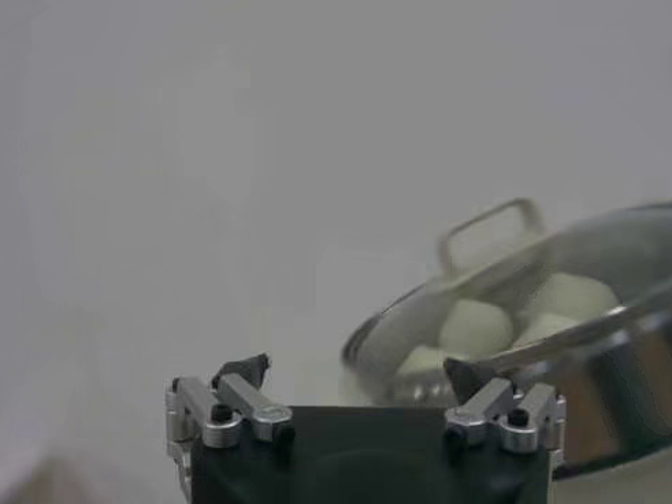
Operator: Camera-to-pixel (583, 29) range?
Options: 18.1 inches | 26.0 inches | 53.7 inches | 37.4 inches
Robot: 26.0 inches
Operator: Guess how far pixel (375, 177) is from the lens.
Options: 25.8 inches | 16.6 inches
Robot: 25.8 inches
Operator: how much further back is pixel (479, 186) compared to pixel (567, 364)
Options: 32.2 inches | 4.3 inches | 16.5 inches | 8.5 inches
Robot: 16.5 inches
Operator: Order pixel (41, 326) and the covered steamer at (641, 370) by distance to the camera: which is closest?
Options: pixel (41, 326) | the covered steamer at (641, 370)
Robot: the covered steamer at (641, 370)
Operator: If you measured straight from the covered steamer at (641, 370) to pixel (41, 326) with a ruler, what would you get?
Options: 19.5 inches | 27.8 inches
Robot: 27.8 inches
Operator: Estimate the camera's range to pixel (574, 345).
Options: 9.5 inches | 6.5 inches
Robot: 9.5 inches
Operator: Estimate depth: pixel (115, 356).
Options: 25.3 inches | 13.9 inches
Robot: 25.3 inches
Operator: Kindly provide the distance between pixel (574, 345) and pixel (115, 356).
Options: 23.9 inches | 13.3 inches
Robot: 23.9 inches
